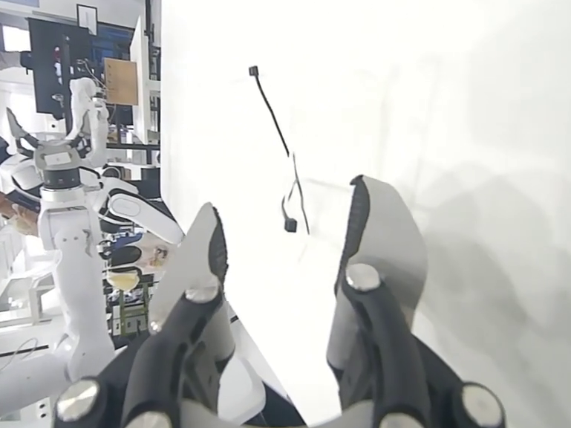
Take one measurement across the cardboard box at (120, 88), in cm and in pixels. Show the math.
Physical span ≈ 23.6 cm
Edges: (119, 59), (121, 104)
Apparent span = √((121 − 119)² + (104 − 59)²) = 45 px
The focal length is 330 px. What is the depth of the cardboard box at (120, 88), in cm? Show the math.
Depth = focal length × physical span ÷ apparent span = 330 × 23.6 ÷ 45 = 173.1 cm
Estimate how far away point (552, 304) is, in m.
0.09
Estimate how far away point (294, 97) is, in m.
0.23
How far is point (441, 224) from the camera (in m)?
0.12
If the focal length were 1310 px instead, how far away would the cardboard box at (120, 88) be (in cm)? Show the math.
Depth = focal length × physical span ÷ apparent span = 1310 × 23.6 ÷ 45 = 687.0 cm
